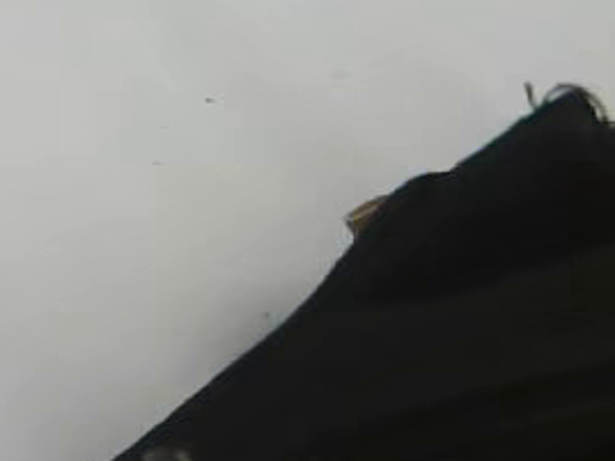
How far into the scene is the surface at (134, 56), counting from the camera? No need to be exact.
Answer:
0.42 m
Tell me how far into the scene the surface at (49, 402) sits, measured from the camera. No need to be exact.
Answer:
0.32 m
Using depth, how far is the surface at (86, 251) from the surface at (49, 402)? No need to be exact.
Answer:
0.06 m
